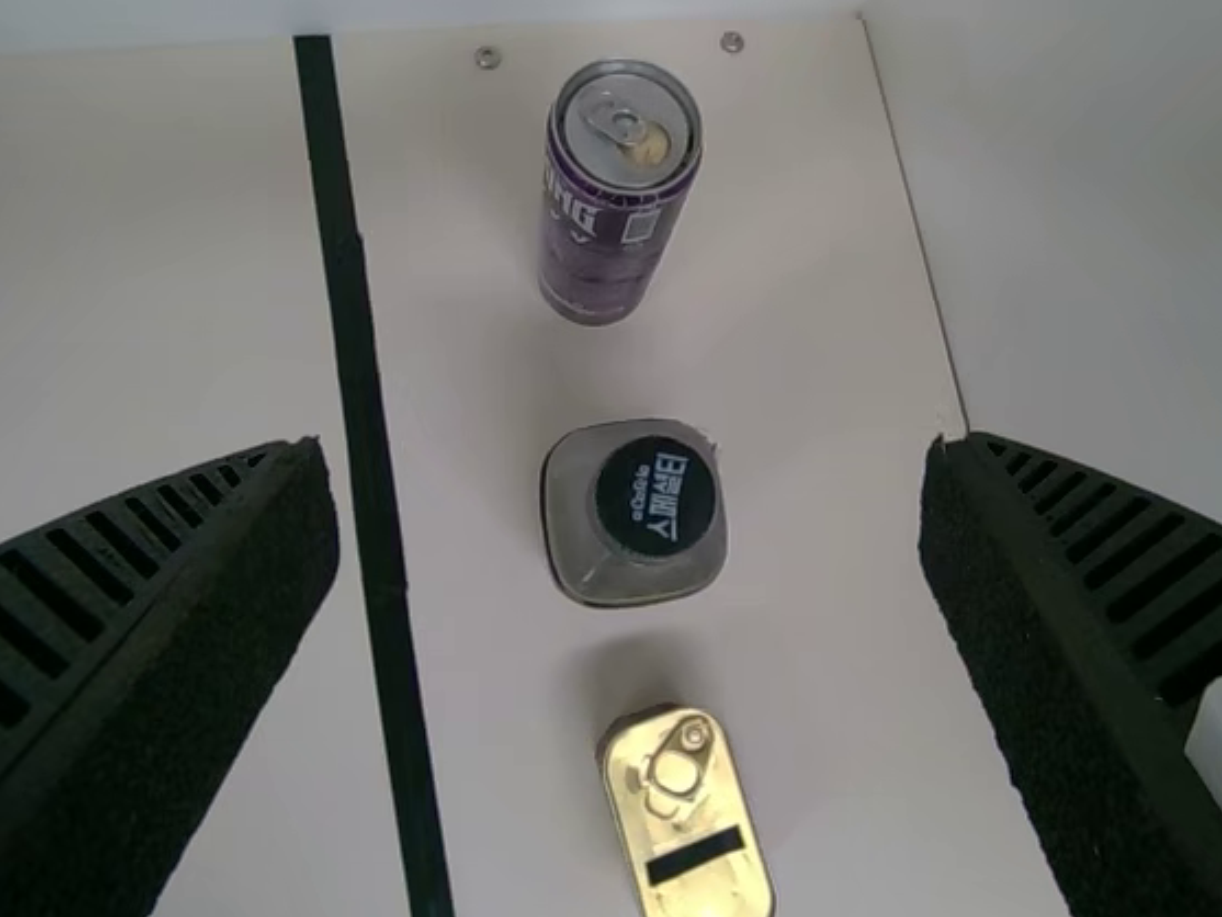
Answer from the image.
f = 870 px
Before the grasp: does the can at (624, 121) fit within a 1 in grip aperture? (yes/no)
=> No
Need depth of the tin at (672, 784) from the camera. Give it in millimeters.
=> 362 mm
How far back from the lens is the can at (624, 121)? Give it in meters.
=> 0.310 m
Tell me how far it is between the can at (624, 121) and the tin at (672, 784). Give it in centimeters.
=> 26.7 cm
